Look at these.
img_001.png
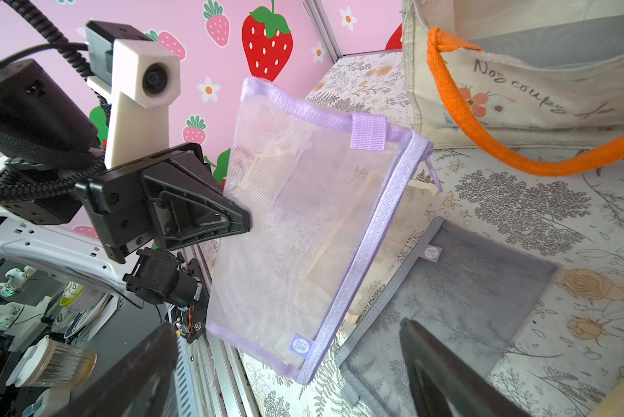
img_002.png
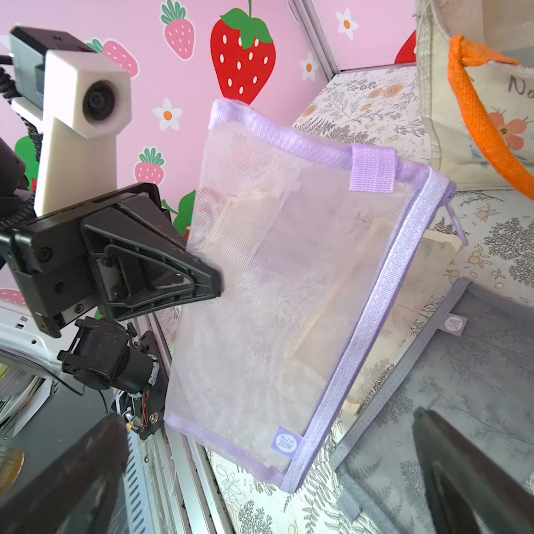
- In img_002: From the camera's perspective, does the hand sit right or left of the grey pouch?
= left
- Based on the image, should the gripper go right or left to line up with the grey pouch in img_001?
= right
